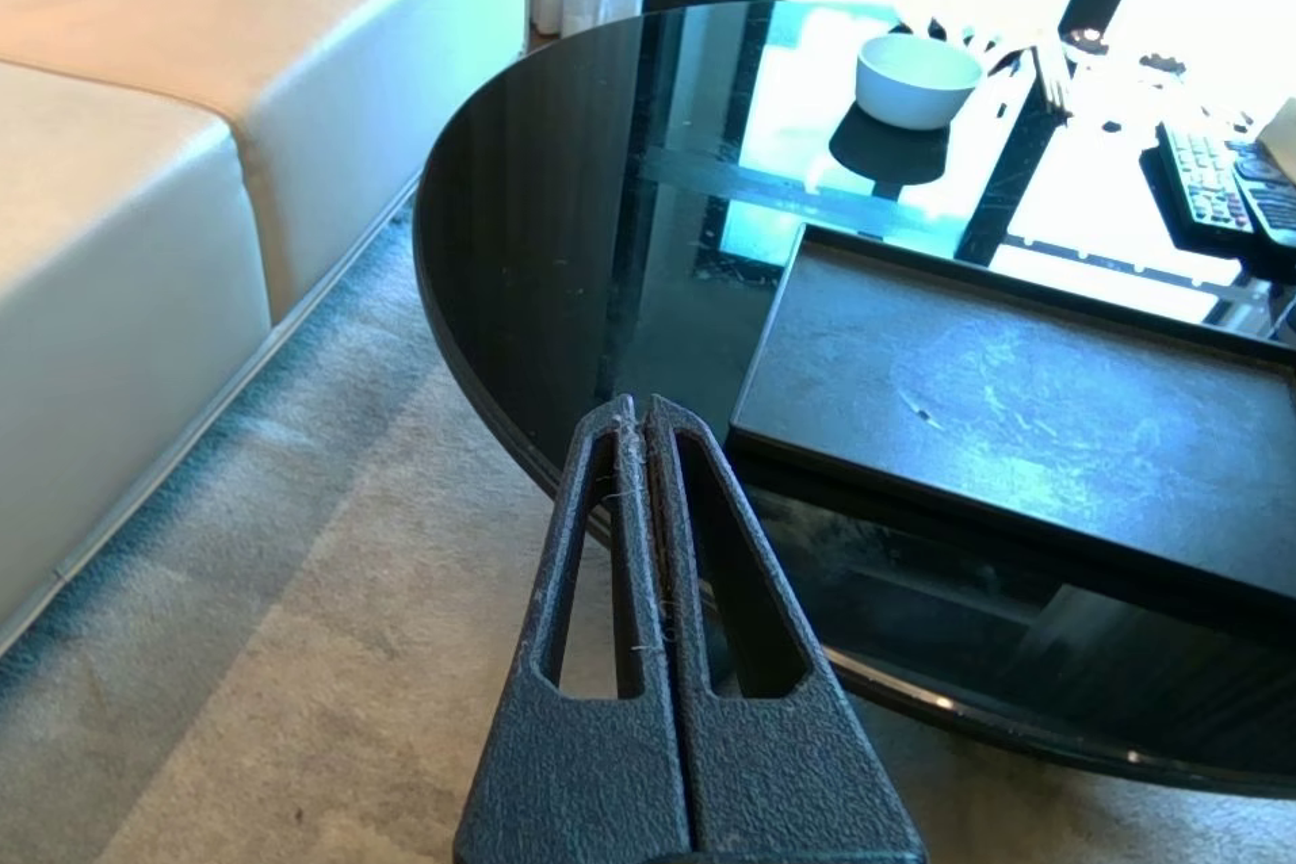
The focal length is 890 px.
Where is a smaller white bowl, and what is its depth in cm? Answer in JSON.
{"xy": [914, 81], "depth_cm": 85.1}
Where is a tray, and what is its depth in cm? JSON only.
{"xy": [1050, 420], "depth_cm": 54.2}
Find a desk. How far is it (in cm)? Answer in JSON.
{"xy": [536, 244], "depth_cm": 65.1}
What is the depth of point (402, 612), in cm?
93.9
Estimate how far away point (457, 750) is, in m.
0.839
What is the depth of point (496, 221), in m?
0.670
